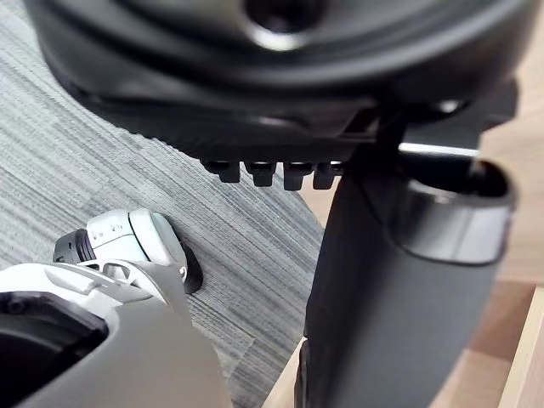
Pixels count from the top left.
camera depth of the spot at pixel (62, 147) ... 50.6 cm
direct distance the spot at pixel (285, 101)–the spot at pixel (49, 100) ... 68.4 cm
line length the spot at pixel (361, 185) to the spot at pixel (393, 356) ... 3.5 cm
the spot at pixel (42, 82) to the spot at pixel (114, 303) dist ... 58.8 cm
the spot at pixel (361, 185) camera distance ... 5.4 cm
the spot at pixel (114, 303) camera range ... 17.2 cm
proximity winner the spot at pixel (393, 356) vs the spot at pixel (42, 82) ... The spot at pixel (393, 356)
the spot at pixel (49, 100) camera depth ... 50.0 cm
